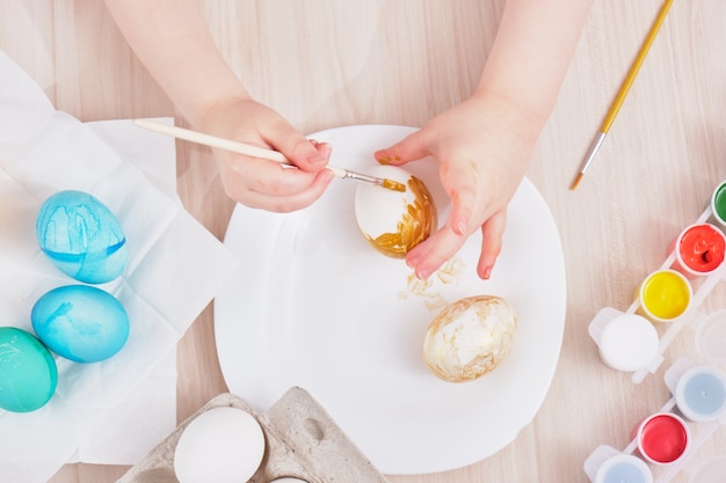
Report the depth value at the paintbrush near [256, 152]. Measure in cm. 60.4 cm
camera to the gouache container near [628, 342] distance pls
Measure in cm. 69.5 cm
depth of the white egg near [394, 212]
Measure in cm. 67.5 cm
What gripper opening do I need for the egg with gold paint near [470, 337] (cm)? 4.5 cm
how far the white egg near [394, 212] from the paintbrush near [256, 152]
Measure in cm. 10.6 cm
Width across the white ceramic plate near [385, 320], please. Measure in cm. 20.2 cm
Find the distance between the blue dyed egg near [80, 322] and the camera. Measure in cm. 68.7 cm
